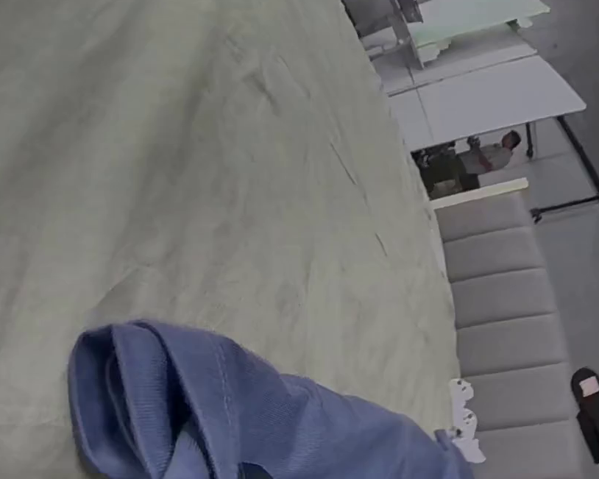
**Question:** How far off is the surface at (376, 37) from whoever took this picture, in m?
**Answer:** I'd say 4.8 metres.

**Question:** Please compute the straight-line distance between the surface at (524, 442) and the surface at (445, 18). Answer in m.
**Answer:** My estimate is 4.1 metres.

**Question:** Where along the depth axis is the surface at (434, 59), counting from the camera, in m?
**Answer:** I'd say 3.9 metres.

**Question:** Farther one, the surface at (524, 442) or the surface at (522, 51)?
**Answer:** The surface at (522, 51) is the farther one.

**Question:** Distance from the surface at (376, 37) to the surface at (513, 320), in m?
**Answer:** Around 4.5 metres, point to point.

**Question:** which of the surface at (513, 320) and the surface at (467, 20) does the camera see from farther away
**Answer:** The surface at (467, 20), it's more distant.

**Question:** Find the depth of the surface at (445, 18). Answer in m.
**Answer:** 3.8 metres or so.

